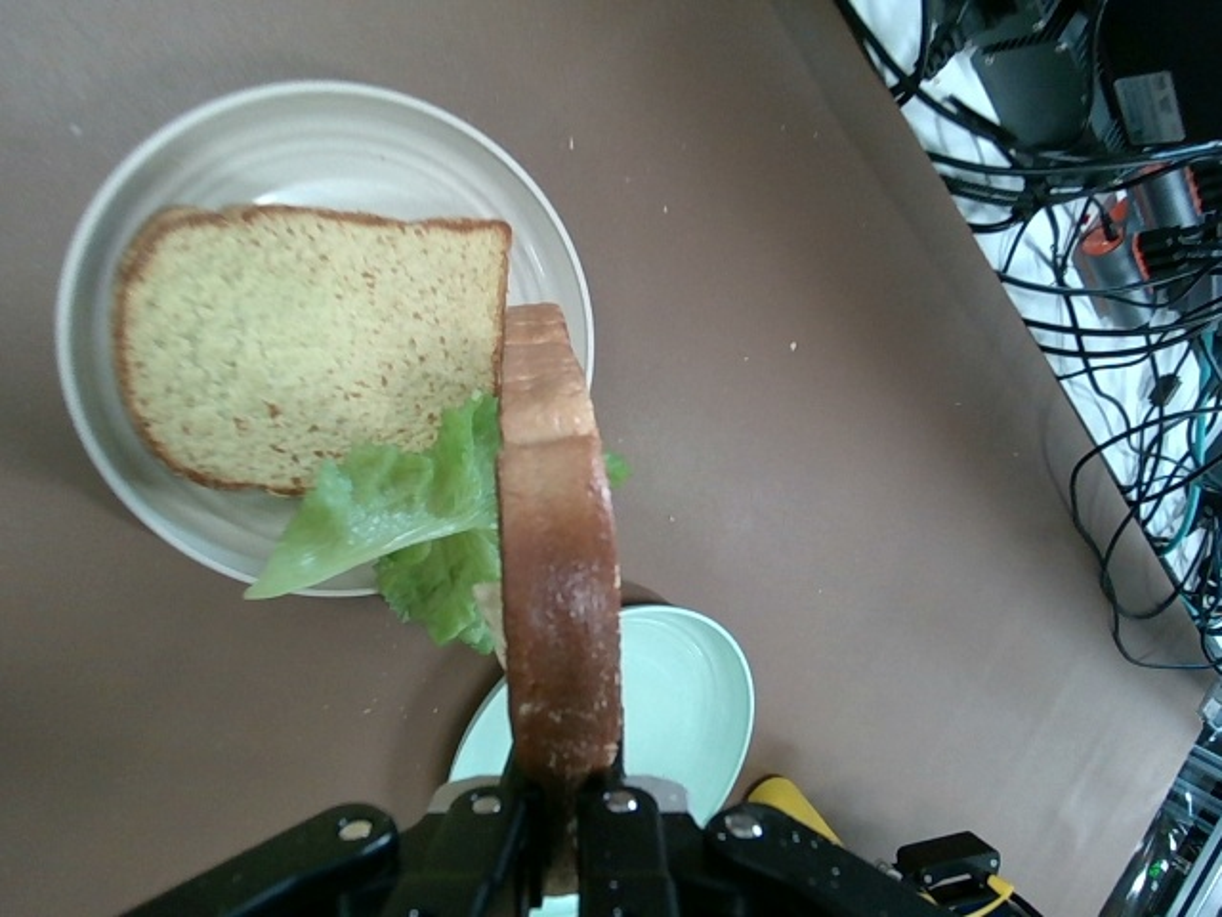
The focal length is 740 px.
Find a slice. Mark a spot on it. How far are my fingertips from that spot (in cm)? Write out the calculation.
Where the fingertips would meet: pixel (571, 746), depth ≈ 16.4 cm
Slice: pixel (287, 335), depth ≈ 28.0 cm
Forward = object depth - fingertip depth = 28.0 - 16.4 = 11.6 cm
Right of the fingertips ≈ -11.5 cm
Down from the fingertips ≈ -11.2 cm
Distance = sqrt(forward^2 + right^2 + down^2) = sqrt(11.6^2 + (-11.5)^2 + (-11.2)^2) = 19.8 cm
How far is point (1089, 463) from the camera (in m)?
0.676
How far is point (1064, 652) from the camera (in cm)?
75.9
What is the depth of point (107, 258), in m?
0.249
